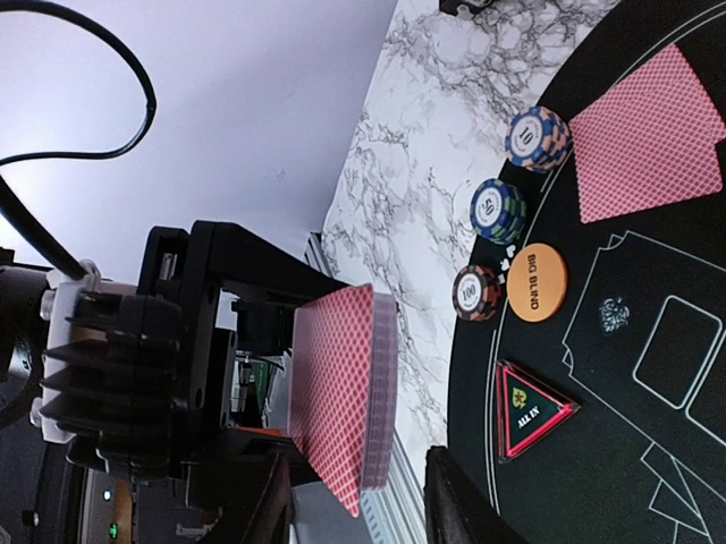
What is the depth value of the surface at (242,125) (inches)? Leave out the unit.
22.9
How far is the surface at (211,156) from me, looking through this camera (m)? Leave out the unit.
0.605
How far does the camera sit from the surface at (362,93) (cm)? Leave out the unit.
58.9
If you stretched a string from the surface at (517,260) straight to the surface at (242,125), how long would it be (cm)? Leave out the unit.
49.8
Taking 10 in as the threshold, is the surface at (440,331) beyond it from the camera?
Yes.
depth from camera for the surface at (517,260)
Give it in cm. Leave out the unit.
24.1
